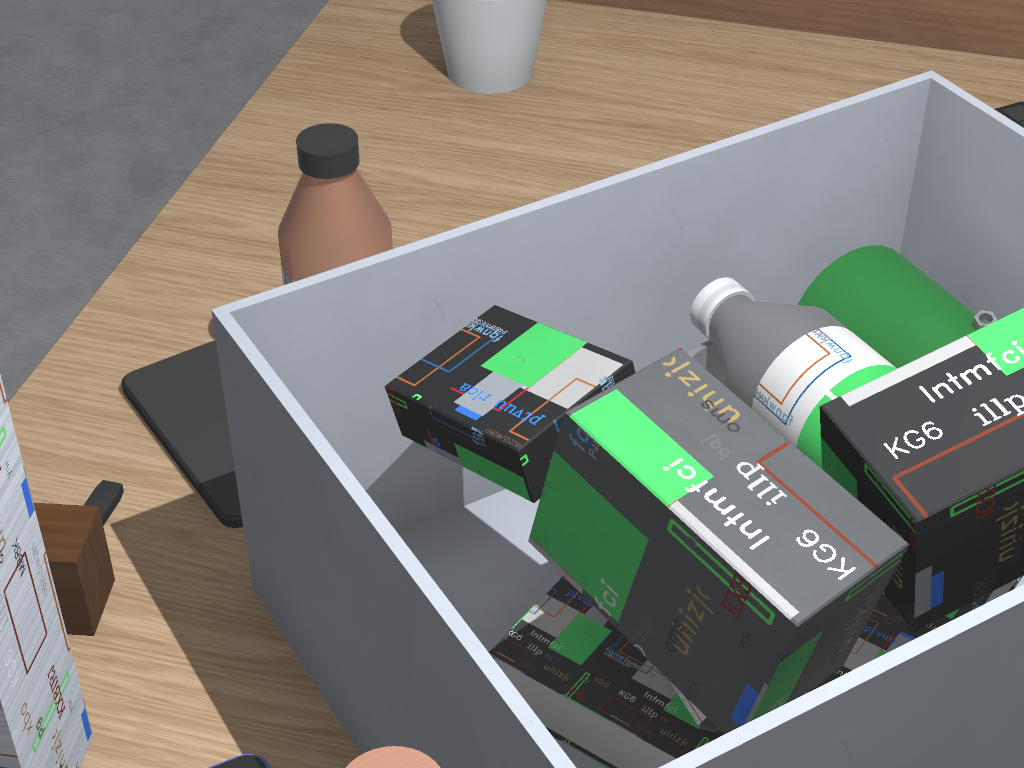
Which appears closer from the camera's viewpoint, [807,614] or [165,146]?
[807,614]

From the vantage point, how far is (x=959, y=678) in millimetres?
589

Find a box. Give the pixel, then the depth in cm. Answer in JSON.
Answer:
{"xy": [501, 396], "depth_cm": 69.0}

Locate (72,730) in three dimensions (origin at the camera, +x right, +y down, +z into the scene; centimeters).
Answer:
(-18.9, 14.9, 72.3)

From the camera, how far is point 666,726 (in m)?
0.709

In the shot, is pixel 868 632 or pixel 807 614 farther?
pixel 868 632

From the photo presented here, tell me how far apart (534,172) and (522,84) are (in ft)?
0.372

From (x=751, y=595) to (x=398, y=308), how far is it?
0.830ft

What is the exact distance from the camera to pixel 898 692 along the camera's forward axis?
0.571 meters

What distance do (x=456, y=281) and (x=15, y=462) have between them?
22.3cm

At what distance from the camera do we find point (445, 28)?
1.162m

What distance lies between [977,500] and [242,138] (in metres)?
0.681

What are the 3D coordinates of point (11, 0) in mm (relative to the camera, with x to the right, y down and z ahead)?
(-787, -603, 2637)

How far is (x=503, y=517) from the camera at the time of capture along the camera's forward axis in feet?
2.797

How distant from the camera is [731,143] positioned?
813mm

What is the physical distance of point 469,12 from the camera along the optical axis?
1.137 meters

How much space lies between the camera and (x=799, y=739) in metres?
0.553

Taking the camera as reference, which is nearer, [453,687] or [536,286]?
[453,687]
